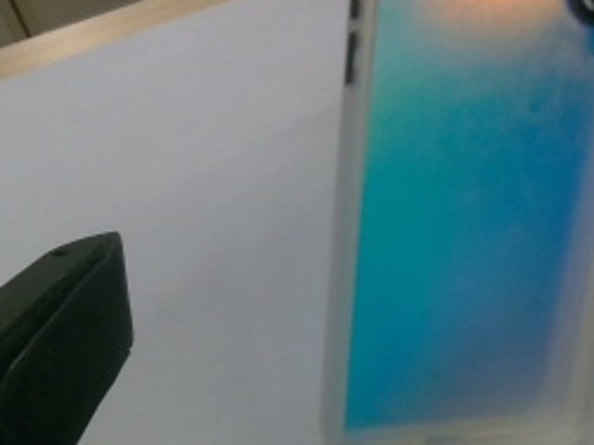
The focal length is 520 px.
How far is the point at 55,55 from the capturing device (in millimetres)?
401

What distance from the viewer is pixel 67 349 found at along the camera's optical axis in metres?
0.073

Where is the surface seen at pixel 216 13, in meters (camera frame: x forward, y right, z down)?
(0.380, -0.059, -0.155)

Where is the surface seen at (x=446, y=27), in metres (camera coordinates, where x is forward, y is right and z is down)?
(0.114, 0.034, -0.044)

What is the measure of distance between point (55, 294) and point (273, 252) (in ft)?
0.496

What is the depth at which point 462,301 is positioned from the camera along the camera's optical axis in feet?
0.441

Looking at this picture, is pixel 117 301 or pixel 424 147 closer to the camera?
pixel 117 301

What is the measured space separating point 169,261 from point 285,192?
6.3 centimetres

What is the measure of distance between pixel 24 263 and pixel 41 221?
26mm

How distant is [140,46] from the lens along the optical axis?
0.354 m

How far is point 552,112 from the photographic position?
0.401 ft

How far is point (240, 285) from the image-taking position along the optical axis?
21.1 cm

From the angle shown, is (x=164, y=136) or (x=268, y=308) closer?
(x=268, y=308)

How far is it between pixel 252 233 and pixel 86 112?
0.145m

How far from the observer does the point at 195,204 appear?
245 millimetres

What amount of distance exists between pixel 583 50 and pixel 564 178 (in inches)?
1.21

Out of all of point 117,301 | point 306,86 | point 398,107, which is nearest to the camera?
point 117,301

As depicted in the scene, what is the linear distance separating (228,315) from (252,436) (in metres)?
0.049

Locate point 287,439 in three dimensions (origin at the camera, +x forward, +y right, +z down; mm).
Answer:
(168, -3, 71)

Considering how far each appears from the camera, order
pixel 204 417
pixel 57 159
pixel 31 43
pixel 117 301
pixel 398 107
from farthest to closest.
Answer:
pixel 31 43 → pixel 57 159 → pixel 204 417 → pixel 398 107 → pixel 117 301

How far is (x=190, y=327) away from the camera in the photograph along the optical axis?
19.9 cm

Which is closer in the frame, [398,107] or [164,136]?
[398,107]

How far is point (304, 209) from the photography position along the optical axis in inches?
9.36
